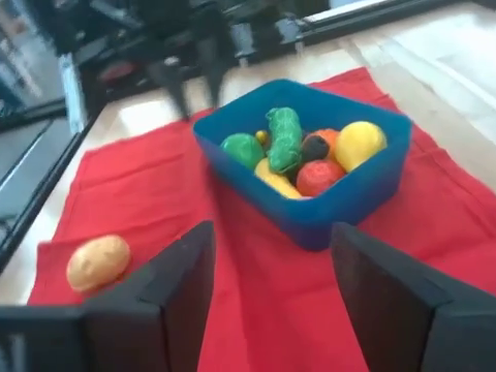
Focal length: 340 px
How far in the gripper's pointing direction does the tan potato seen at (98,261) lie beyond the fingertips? 15.1cm
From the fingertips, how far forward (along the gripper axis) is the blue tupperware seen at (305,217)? 12.1cm
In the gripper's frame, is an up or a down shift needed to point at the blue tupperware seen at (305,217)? Down
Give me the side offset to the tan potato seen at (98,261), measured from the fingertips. Left: 13.9cm
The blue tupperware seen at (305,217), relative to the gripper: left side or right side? Right
